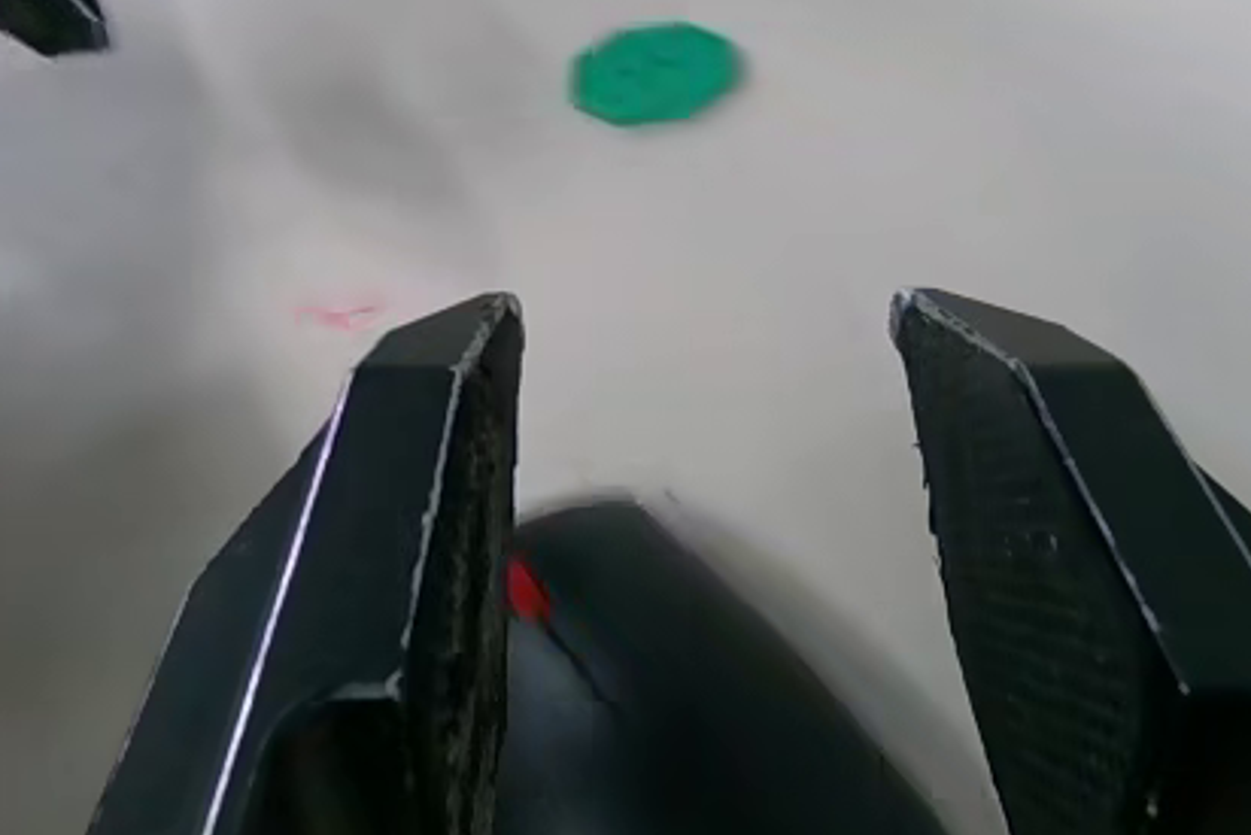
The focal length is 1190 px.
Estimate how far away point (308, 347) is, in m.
0.29
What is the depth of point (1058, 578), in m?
0.07
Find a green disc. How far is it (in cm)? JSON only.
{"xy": [648, 74], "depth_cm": 33.6}
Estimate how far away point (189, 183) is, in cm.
35.5
